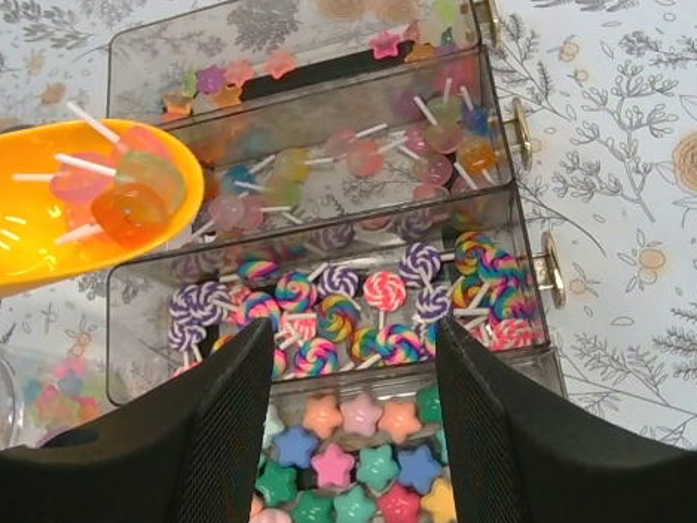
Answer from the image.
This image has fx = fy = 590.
Quick check: how far is the surface at <390, 164> from the surface at <403, 455>? A rough figure will do. Answer in a sentence.
Answer:
The surface at <390, 164> and the surface at <403, 455> are 18 centimetres apart.
Measure the straight-line distance from the surface at <693, 27> to the surface at <332, 305>. A rough figure will do. Answer in a sentence.
Answer:
Taking depth into account, the surface at <693, 27> and the surface at <332, 305> are 27 centimetres apart.
Who's closer to the camera, the surface at <390, 164> or the surface at <403, 455>? Answer in a sentence.
Answer:
Looking at the surface at <390, 164> and the surface at <403, 455>, what sits nearer the lens is the surface at <403, 455>.
Can you tell how far the surface at <332, 305> is from the camera? A rough figure will do. Answer in a sentence.
Answer:
Looking through the camera, the surface at <332, 305> is about 34 centimetres away.
In this picture, how far from the camera is the surface at <217, 312>? A rough figure will do. Answer in a sentence.
Answer:
From where the picture was taken, the surface at <217, 312> is about 36 centimetres away.
Estimate the distance from the camera to the surface at <693, 27>. A rough figure will do. Answer in a sentence.
Answer:
The range from the camera to the surface at <693, 27> is 34 centimetres.
